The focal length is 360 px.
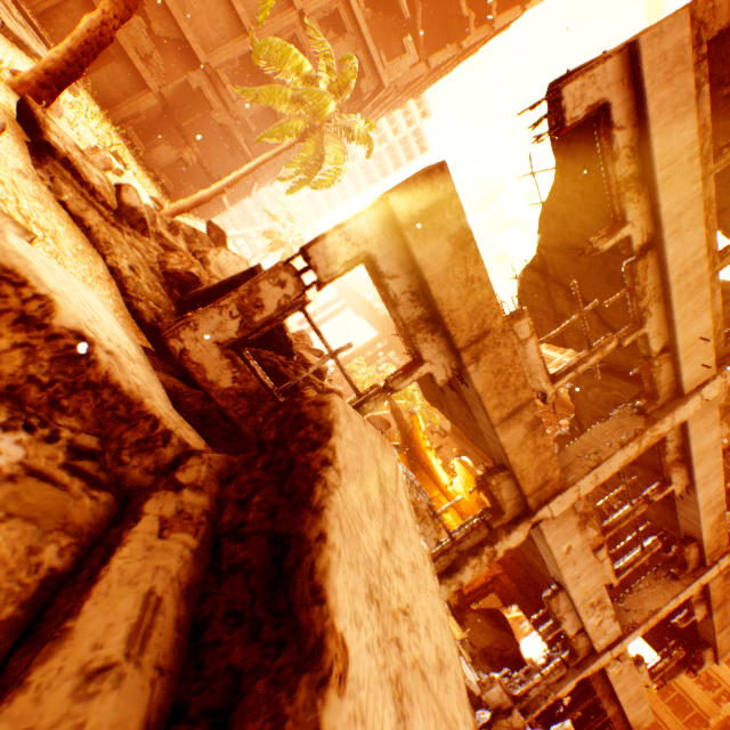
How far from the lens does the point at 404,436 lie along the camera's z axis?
73.1 feet

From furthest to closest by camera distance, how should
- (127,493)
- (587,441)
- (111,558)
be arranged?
(587,441) > (127,493) > (111,558)

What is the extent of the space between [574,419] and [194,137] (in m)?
34.0

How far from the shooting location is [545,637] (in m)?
6.95

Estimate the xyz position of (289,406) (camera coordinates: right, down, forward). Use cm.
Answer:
(-59, 32, 282)

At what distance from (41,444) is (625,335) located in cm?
623

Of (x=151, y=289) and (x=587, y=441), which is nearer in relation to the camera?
(x=587, y=441)

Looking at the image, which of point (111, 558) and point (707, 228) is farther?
point (707, 228)

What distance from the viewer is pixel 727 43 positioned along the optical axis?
211 inches

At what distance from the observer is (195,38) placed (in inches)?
786

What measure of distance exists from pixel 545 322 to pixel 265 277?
6889mm

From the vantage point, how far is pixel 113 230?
19.9 feet

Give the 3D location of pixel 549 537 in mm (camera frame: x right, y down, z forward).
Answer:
(2918, 2737, 5781)

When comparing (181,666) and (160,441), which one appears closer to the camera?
(181,666)

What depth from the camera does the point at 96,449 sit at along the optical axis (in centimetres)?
217

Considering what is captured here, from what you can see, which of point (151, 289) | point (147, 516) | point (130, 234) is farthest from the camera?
point (130, 234)

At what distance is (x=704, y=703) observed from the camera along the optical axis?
96.5ft

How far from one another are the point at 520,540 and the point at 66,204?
8.32m

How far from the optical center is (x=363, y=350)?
67.9 m

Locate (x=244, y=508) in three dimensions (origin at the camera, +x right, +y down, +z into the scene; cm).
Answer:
(-70, 83, 213)

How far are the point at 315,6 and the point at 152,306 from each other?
24.8 metres

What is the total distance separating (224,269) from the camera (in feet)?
28.5

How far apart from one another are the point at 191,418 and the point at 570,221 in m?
6.39
